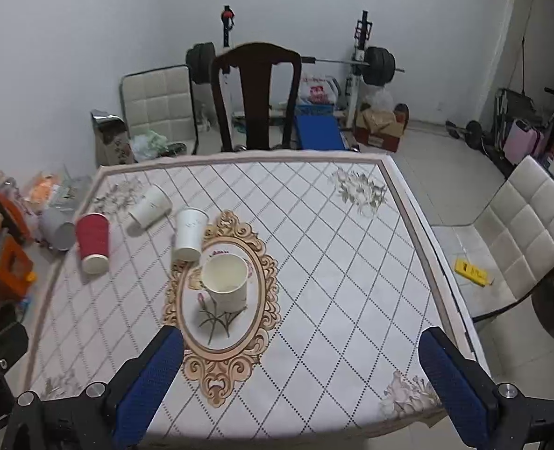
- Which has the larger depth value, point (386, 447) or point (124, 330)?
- point (386, 447)
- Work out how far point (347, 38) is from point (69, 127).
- 2060 millimeters
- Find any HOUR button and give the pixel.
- not visible
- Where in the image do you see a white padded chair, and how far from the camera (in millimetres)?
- (526, 228), 732 millimeters
